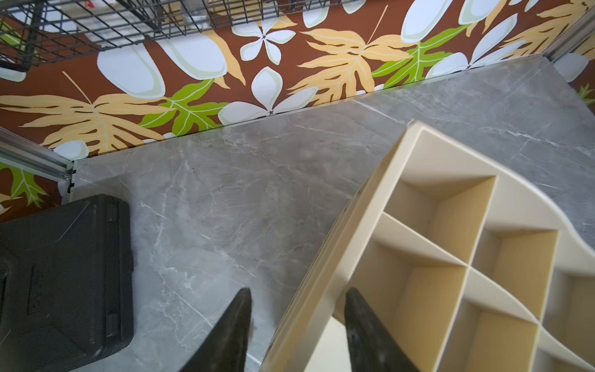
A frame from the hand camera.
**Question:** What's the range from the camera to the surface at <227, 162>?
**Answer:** Close to 17.1 inches.

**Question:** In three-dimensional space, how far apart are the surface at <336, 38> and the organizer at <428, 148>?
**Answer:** Looks like 12.7 inches.

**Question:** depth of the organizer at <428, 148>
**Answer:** The camera is 5.1 inches from the organizer at <428, 148>.

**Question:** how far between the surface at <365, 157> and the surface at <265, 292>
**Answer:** About 12.1 inches, straight-line.

